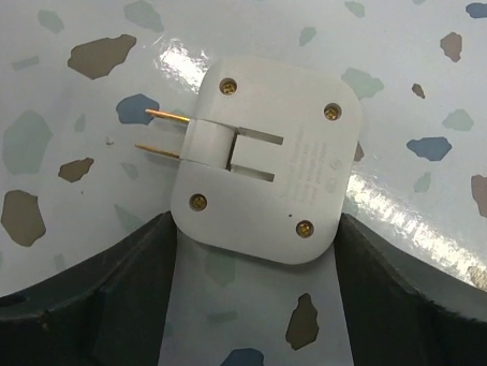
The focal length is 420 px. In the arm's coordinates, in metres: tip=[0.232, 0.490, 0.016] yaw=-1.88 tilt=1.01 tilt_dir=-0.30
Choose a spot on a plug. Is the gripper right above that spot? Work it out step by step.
Plug: pixel (265, 156)
Where the gripper would land: (254, 224)
Offset right in the image ≈ 0.004 m
Offset up in the image ≈ 0.022 m
Image right, in the arm's axes = (cos(yaw), sin(yaw)) = (cos(-1.88), sin(-1.88)) = (-0.304, -0.953)
Image up, in the arm's axes = (-sin(yaw), cos(yaw)) = (0.953, -0.304)
Move = offset right × image right + offset up × image up = 0.004 × (-0.304, -0.953) + 0.022 × (0.953, -0.304) = (0.020, -0.010) m
New position = tip + move = (0.232, 0.490) + (0.020, -0.010) = (0.252, 0.480) m
Length of the move = √(0.020² + (-0.010)²) = 0.022 m
Lined up (within 0.02 m)? 0.022 ≥ 0.02, so no
